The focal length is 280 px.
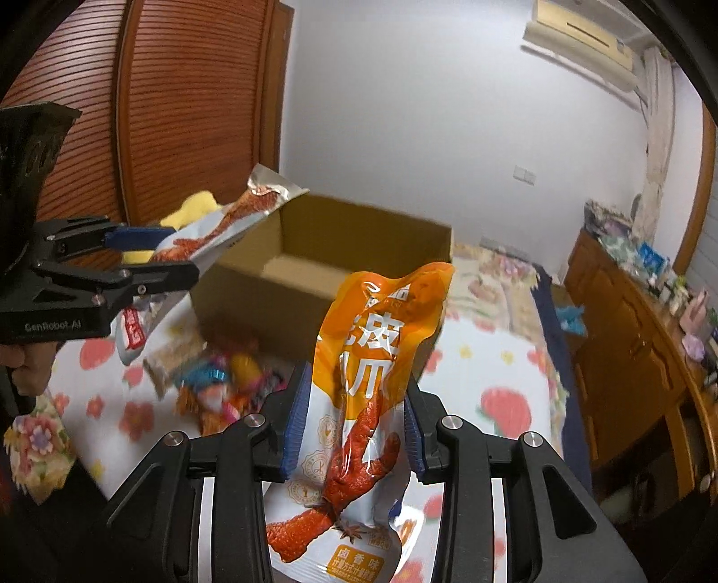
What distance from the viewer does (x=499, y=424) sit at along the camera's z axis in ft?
0.87

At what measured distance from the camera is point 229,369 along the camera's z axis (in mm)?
277

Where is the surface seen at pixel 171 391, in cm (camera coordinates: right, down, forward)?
(-20.9, 10.9, 25.6)

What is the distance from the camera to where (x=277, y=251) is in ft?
1.62

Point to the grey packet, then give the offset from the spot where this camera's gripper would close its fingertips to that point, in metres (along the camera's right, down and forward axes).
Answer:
[215,228], offset (-0.090, -0.081, 0.032)

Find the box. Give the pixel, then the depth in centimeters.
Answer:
(313, 251), 48.9 centimeters

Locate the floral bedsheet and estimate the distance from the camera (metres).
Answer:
[493,367], 0.335 metres

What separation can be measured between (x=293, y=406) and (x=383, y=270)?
391 millimetres

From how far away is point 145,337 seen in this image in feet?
0.47

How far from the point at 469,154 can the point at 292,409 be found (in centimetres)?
204.3

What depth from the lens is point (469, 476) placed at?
0.174ft

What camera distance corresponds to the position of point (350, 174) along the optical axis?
2.04m

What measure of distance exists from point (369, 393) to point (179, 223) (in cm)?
77.7

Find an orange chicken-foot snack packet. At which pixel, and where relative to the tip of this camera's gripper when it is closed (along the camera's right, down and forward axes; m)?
[372,358], offset (0.007, -0.011, -0.016)

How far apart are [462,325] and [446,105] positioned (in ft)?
5.93

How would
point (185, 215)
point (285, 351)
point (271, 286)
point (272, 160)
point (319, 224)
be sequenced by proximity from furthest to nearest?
point (272, 160) > point (185, 215) > point (319, 224) > point (285, 351) > point (271, 286)

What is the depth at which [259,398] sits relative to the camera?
0.26 m

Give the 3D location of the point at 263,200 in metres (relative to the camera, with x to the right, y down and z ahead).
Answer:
(-0.059, -0.065, 0.171)

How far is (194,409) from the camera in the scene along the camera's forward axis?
0.767 feet

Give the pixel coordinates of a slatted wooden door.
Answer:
[188, 98]

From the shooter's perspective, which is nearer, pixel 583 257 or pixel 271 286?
pixel 271 286

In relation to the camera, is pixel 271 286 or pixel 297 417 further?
pixel 271 286
